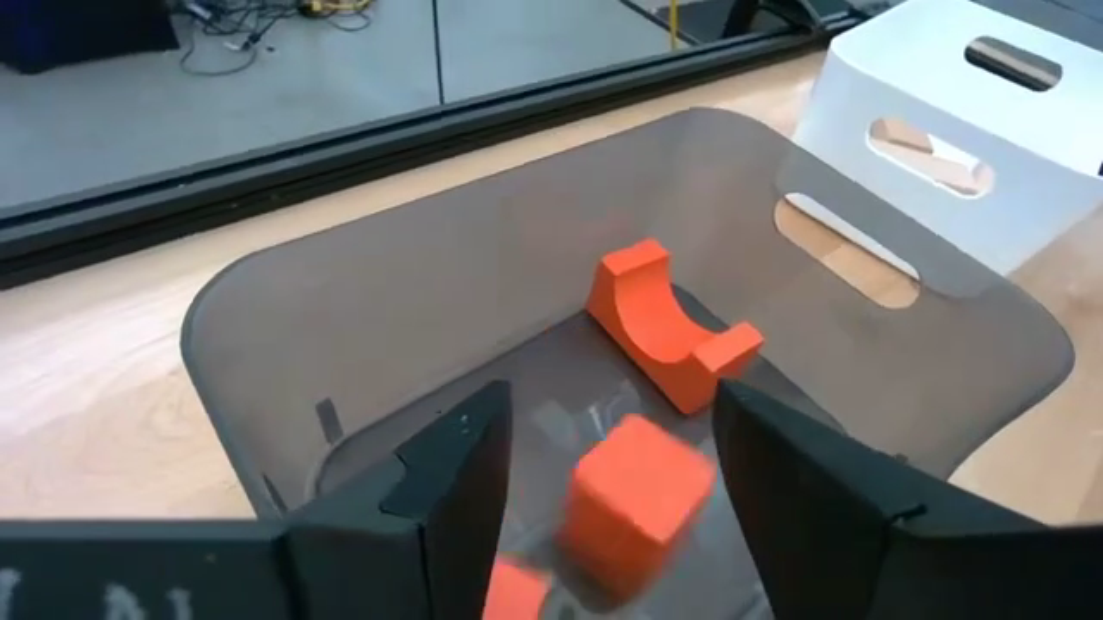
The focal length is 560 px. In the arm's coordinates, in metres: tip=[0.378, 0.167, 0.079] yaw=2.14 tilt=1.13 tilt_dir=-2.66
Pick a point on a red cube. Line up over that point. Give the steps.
Red cube: at (636, 493)
Going straight down, the gripper lands at: (536, 564)
Offset right in the image: about 0.021 m
Offset up in the image: about 0.007 m
Image right, in the arm's axes = (cos(yaw), sin(yaw)) = (cos(2.14), sin(2.14)) = (-0.539, 0.842)
Image up, in the arm's axes = (-sin(yaw), cos(yaw)) = (-0.842, -0.539)
Move = offset right * image right + offset up * image up = 0.021 * (-0.539, 0.842) + 0.007 * (-0.842, -0.539) = (-0.017, 0.014) m
Target = tip + move = (0.378, 0.167) + (-0.017, 0.014) = (0.361, 0.181) m
Length of the move = sqrt((-0.017)^2 + 0.014^2) = 0.022 m
Already lined up (within 0.02 m)? 0.022 >= 0.02, so no
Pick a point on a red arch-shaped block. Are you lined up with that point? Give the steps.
Red arch-shaped block: at (664, 322)
Going straight down, the gripper lands at: (536, 564)
Offset right in the image: about 0.043 m
Offset up in the image: about 0.085 m
Image right, in the arm's axes = (cos(yaw), sin(yaw)) = (cos(2.14), sin(2.14)) = (-0.539, 0.842)
Image up, in the arm's axes = (-sin(yaw), cos(yaw)) = (-0.842, -0.539)
Move = offset right * image right + offset up * image up = 0.043 * (-0.539, 0.842) + 0.085 * (-0.842, -0.539) = (-0.095, -0.010) m
Target = tip + move = (0.378, 0.167) + (-0.095, -0.010) = (0.283, 0.157) m
Length of the move = sqrt((-0.095)^2 + (-0.010)^2) = 0.096 m
Lined up (within 0.02 m)? 0.096 >= 0.02, so no
